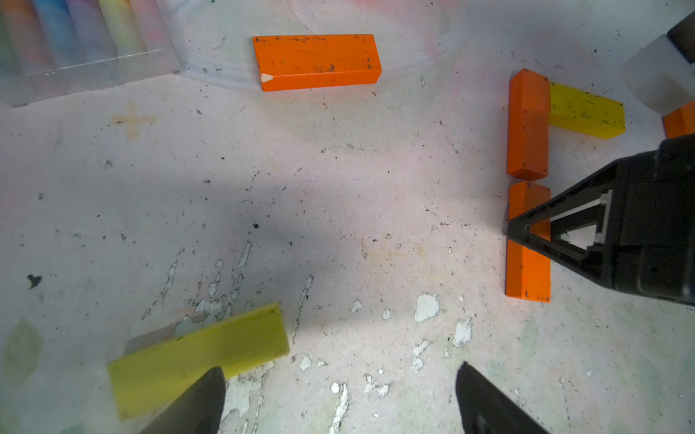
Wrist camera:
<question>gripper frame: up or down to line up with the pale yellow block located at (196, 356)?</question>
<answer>down</answer>
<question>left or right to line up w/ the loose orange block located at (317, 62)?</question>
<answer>left</answer>
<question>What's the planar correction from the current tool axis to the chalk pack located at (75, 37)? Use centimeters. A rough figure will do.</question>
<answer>15 to the left, then 12 up</answer>
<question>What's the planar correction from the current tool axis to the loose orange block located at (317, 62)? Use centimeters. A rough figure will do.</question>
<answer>2 to the left, then 11 up</answer>
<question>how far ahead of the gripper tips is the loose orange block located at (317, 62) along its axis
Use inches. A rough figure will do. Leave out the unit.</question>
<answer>5</answer>
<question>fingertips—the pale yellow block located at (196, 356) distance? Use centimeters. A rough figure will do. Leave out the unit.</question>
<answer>9</answer>
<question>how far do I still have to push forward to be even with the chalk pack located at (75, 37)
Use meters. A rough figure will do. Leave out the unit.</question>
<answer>0.11</answer>
